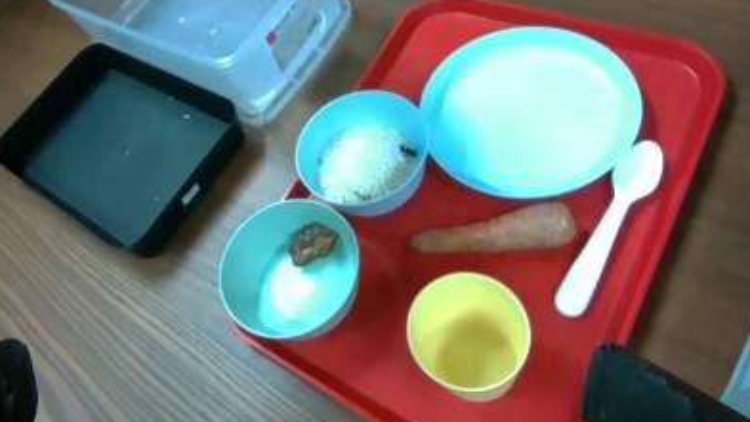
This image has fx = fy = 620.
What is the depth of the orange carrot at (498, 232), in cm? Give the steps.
Physical span ≈ 12.6 cm
Opposite edges: (411, 245), (573, 222)
Span in the image = √((573 - 411)² + (245 - 222)²) = 164 px
Distance from the camera = focal length × physical span / span in the image = 620 × 12.6 / 164 = 47.6 cm
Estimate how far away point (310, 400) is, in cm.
48.3
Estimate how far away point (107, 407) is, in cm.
53.1
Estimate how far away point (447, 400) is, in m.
0.451
